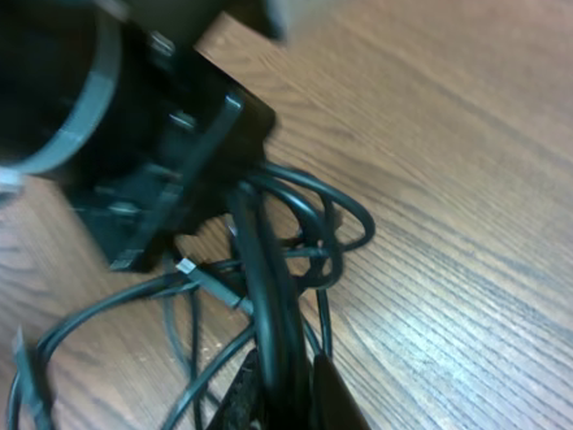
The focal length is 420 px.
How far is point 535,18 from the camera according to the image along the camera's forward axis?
384 mm

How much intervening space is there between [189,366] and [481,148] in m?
0.293

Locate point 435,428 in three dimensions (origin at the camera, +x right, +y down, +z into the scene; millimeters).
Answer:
(100, 142, 274)

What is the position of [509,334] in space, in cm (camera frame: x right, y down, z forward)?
(15.7, 8.4, 28.6)

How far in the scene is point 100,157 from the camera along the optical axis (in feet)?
0.401

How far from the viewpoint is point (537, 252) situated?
0.304 metres

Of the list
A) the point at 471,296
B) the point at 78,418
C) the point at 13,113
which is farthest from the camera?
the point at 78,418

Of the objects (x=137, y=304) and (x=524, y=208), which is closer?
(x=524, y=208)

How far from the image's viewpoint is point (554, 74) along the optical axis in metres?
0.358

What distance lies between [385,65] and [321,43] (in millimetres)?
70

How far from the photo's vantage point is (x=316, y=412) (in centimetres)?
6.7

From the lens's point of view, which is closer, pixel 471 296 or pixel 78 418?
pixel 471 296

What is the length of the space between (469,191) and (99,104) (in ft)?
0.967

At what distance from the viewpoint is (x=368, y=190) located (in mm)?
349

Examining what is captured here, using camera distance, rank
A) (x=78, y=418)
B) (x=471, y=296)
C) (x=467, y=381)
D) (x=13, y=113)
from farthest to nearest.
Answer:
(x=78, y=418)
(x=471, y=296)
(x=467, y=381)
(x=13, y=113)

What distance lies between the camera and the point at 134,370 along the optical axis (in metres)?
0.330

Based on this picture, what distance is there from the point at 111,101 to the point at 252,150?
0.040 m

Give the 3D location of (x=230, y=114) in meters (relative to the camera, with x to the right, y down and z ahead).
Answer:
(-0.015, -0.028, 0.117)

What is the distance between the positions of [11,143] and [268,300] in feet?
0.249

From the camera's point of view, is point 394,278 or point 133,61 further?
point 394,278

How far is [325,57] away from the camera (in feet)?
1.357

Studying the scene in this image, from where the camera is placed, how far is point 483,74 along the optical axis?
372 mm

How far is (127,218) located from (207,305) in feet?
0.725
